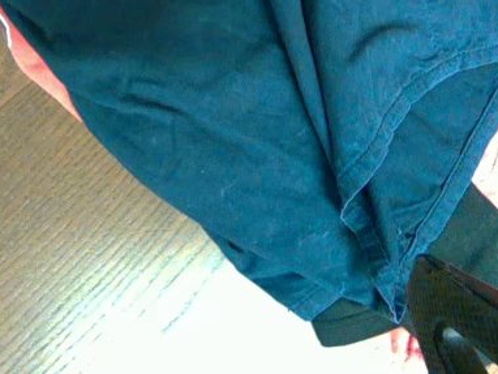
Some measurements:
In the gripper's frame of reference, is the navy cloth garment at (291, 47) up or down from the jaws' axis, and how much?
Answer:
Go 2.4 centimetres up.
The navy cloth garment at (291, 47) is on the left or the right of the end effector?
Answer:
Right, that's it.
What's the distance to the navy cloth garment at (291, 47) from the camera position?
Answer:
Somewhere near 21.4 centimetres.
